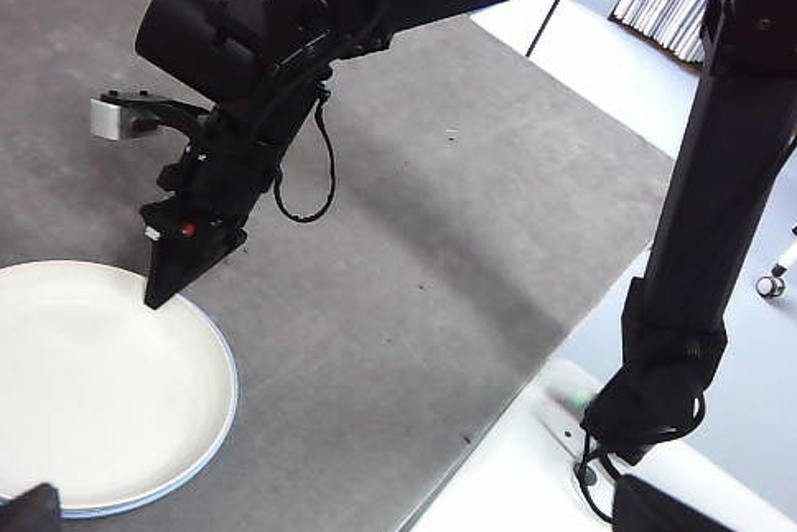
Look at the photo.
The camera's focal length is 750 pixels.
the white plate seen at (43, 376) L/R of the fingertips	left
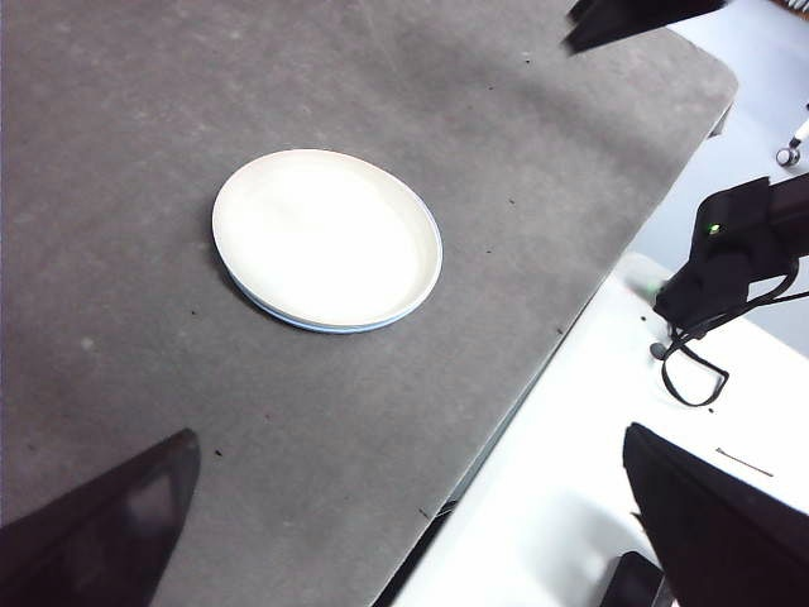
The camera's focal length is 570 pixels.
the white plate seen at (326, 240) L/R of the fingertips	left
